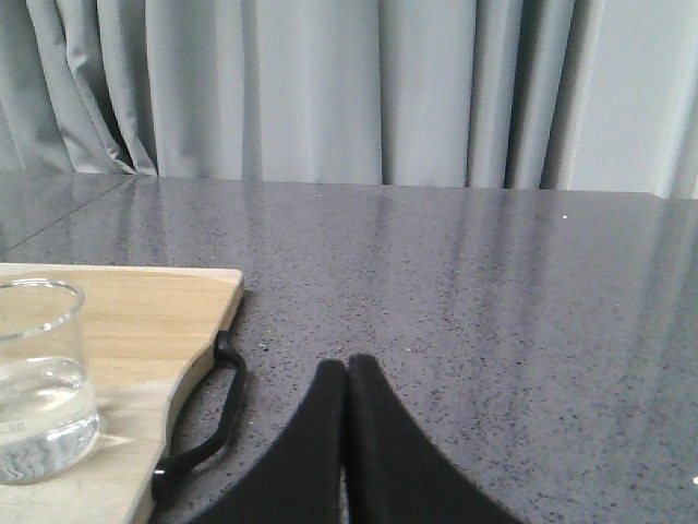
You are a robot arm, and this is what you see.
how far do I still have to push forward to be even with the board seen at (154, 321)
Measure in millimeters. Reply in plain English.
Projected onto the approach axis, the distance from the fingertips to the board seen at (154, 321) comes to 176 millimeters.

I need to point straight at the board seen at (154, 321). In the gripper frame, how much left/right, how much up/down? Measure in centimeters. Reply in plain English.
To center the board seen at (154, 321) on the tool axis, the gripper moves 11.2 centimeters left and 7.5 centimeters down.

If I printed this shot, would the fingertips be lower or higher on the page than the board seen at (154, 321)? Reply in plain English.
The fingertips are lower in the shot.

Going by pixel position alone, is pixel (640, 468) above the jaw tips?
No.

